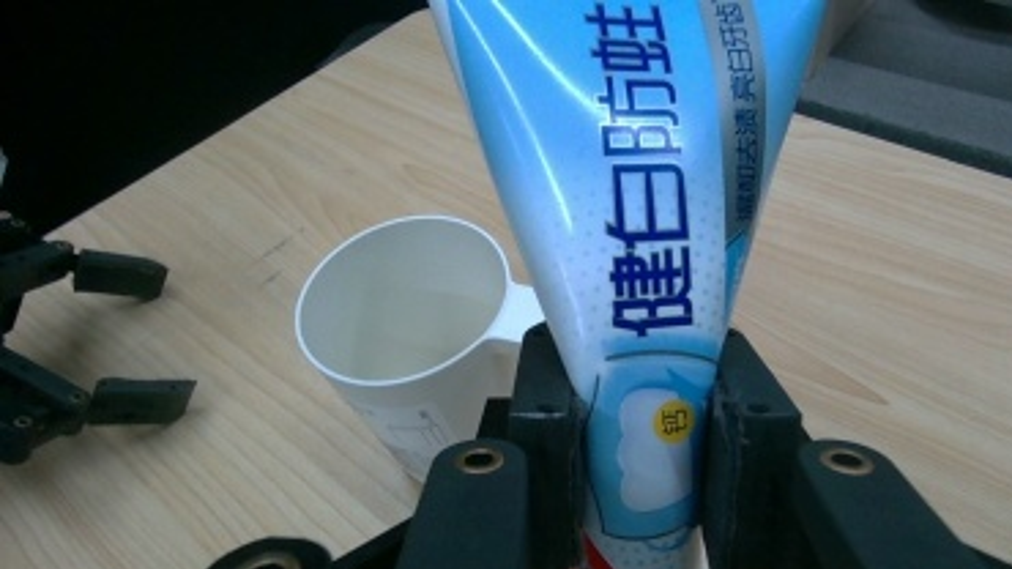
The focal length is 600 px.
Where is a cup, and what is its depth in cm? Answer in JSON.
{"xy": [417, 313], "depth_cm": 25.0}
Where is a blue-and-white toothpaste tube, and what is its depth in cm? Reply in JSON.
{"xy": [630, 94], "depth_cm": 7.7}
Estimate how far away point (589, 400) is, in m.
0.082
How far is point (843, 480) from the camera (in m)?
0.066
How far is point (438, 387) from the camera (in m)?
0.184
